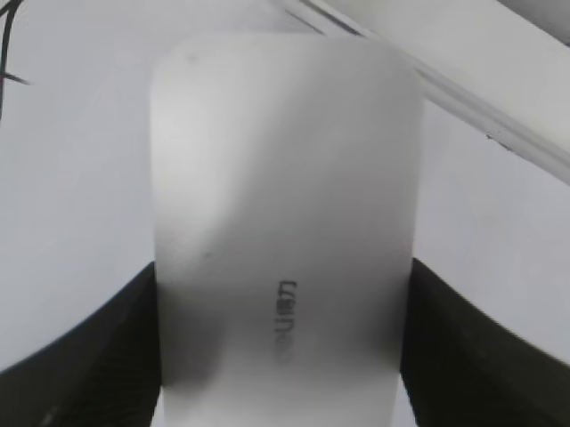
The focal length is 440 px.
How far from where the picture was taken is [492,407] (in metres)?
0.069

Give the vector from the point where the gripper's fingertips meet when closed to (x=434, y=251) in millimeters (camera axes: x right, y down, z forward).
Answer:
(102, 12, 180)

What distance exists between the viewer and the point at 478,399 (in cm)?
7.4

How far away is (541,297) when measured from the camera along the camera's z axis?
307 mm

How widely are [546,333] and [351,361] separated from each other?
267mm

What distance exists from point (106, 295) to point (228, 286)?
216mm

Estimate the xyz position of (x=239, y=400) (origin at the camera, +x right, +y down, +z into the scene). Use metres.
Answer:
(-0.011, 0.049, 0.106)

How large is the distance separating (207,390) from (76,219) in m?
0.216

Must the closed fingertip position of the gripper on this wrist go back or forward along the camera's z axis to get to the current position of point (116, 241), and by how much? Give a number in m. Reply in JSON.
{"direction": "forward", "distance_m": 0.164}

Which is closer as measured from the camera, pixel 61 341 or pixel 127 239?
pixel 61 341

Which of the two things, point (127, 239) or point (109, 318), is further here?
point (127, 239)

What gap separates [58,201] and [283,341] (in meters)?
0.233

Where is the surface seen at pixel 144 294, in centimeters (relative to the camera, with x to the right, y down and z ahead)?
(-3.1, 2.1, 9.6)

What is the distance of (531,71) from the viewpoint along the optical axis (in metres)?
0.325

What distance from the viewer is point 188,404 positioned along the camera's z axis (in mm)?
105

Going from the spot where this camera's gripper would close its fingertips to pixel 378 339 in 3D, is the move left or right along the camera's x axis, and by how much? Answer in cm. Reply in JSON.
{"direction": "right", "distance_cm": 2.3}

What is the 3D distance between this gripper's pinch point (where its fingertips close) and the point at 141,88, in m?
0.214

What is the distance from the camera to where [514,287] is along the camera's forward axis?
306 millimetres

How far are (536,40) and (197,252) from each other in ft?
1.098

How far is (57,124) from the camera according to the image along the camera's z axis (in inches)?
11.12

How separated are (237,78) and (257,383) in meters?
0.071

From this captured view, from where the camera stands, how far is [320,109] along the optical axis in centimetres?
9.4

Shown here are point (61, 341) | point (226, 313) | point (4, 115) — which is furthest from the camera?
point (4, 115)

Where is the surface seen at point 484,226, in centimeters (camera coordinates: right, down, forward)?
(13.6, 2.0, 30.4)

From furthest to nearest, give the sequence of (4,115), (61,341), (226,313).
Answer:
1. (4,115)
2. (226,313)
3. (61,341)

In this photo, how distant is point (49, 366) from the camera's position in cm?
7.1

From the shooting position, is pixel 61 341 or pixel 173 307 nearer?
pixel 61 341
